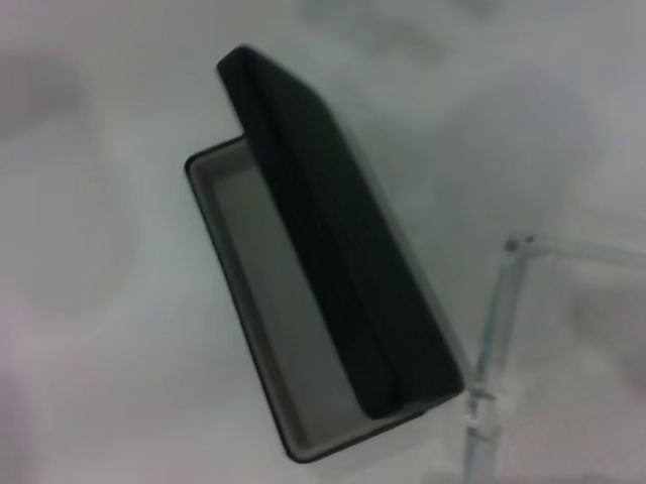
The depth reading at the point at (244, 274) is 0.301 m.
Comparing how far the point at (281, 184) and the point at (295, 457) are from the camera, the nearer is the point at (281, 184).
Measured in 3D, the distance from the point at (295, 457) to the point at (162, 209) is 0.144 m.
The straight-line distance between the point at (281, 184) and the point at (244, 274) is 0.085 m.
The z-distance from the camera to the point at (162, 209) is 0.322 m.
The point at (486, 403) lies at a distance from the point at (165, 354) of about 0.150 m.
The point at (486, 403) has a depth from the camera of 0.258 m.
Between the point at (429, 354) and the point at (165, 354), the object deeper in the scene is the point at (165, 354).
